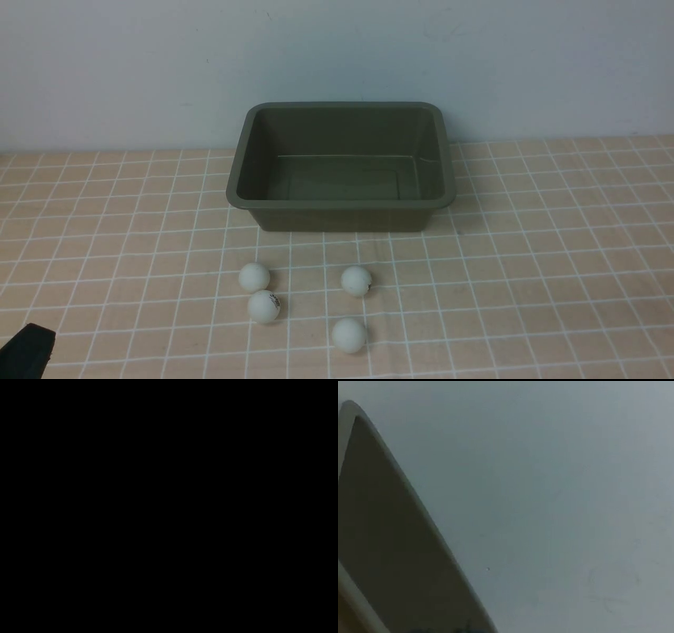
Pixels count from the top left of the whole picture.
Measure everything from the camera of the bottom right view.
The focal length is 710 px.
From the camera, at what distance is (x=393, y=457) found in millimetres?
599

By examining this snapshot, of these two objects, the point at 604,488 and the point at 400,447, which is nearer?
the point at 400,447

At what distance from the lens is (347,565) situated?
0.62 metres

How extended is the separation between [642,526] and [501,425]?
6.69 inches

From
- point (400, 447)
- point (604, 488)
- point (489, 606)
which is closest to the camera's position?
point (400, 447)

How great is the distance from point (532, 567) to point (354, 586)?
305 millimetres

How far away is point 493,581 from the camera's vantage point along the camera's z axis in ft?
2.27

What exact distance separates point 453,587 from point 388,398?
0.19 meters

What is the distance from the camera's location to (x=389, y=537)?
2.035 feet

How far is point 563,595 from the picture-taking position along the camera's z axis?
70.7 cm

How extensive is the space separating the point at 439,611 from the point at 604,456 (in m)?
0.21

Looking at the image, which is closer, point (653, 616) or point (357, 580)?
point (357, 580)

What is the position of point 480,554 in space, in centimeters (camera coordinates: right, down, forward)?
(-2.4, 4.5, 67.3)

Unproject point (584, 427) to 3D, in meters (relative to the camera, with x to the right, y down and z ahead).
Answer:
(0.066, -0.068, 0.616)

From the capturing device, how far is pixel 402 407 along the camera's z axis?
0.59m

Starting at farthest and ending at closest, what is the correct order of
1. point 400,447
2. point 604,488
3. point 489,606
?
point 489,606, point 604,488, point 400,447

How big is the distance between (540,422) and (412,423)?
10.8 centimetres

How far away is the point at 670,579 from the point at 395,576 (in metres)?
0.27

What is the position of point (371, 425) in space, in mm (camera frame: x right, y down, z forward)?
(-111, -68, 582)

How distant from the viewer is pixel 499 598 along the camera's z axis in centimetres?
70.1

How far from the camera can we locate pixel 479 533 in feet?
2.17

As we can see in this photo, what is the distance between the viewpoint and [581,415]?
610 mm
